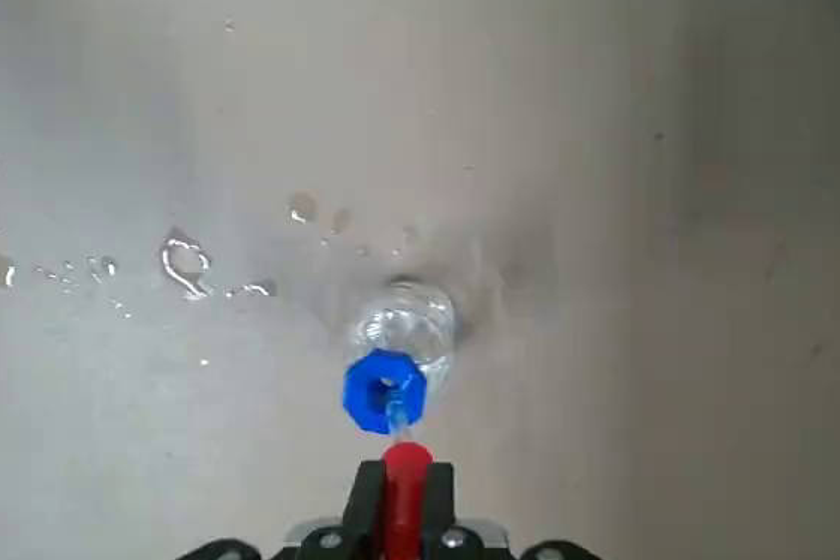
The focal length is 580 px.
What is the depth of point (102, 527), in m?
0.384
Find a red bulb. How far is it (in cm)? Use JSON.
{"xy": [399, 502], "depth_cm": 13.9}
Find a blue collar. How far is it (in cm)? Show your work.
Location: (384, 387)
Edge pixels: (380, 434), (388, 351)
Size in the image = sqrt((388 - 380)^2 + (434 - 351)^2) = 83 px
Actual size: about 3.6 cm
Distance from the camera = focal length * actual size / size in the image = 580 * 3.6 / 83 = 25.2 cm
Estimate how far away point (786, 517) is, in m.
0.355
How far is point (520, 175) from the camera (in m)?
0.320
